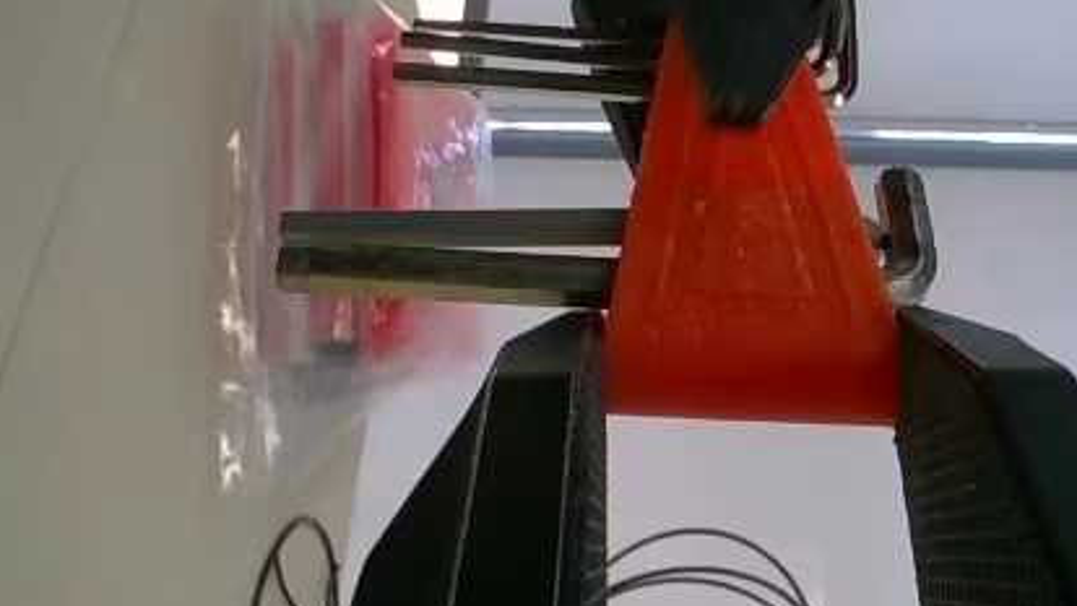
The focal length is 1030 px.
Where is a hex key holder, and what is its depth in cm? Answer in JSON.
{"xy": [755, 276], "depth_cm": 9.7}
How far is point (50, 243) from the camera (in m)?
0.295
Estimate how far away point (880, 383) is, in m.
0.093
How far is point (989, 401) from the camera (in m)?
0.073
